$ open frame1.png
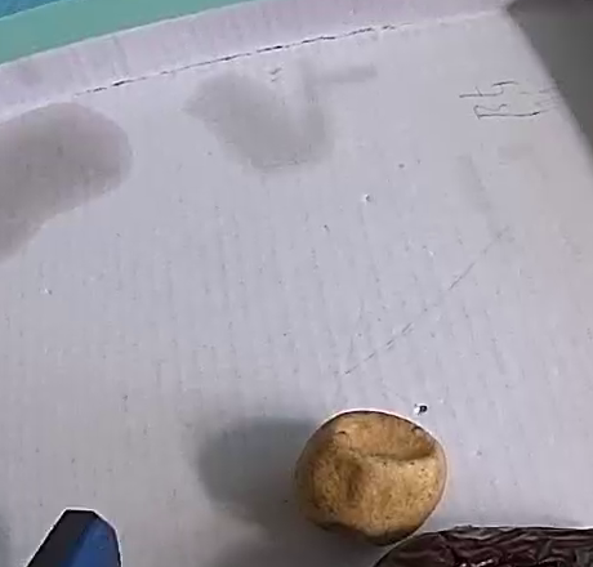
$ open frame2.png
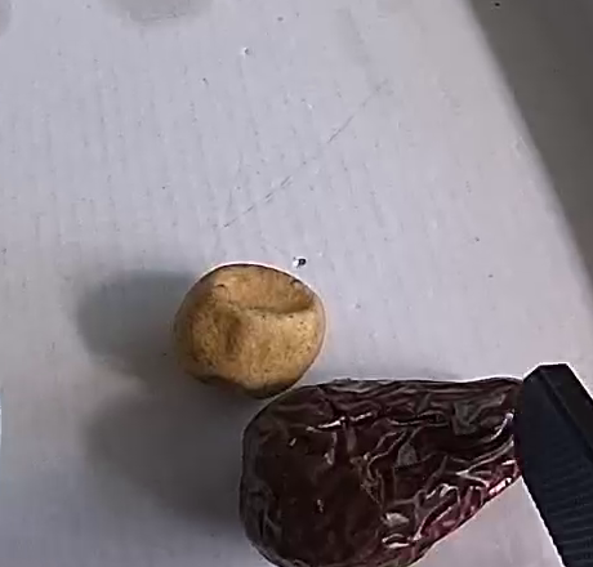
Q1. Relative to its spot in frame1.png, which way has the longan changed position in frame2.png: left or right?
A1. Left

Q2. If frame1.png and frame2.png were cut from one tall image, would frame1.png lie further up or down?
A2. Up

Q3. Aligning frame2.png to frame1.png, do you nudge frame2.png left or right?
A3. Right

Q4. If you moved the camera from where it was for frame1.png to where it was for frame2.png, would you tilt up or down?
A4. Down

